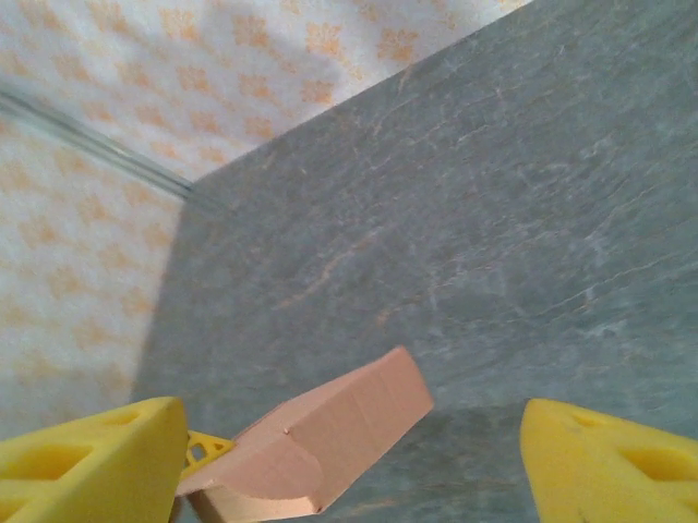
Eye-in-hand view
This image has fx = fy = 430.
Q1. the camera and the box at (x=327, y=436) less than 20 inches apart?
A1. Yes.

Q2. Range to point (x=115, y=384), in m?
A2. Approximately 0.762 metres.

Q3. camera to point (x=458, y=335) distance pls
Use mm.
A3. Approximately 381 millimetres.

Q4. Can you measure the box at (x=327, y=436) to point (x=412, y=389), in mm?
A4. Approximately 70 millimetres.

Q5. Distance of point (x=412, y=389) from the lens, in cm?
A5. Approximately 26.1 centimetres.

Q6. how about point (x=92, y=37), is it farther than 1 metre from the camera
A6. No.

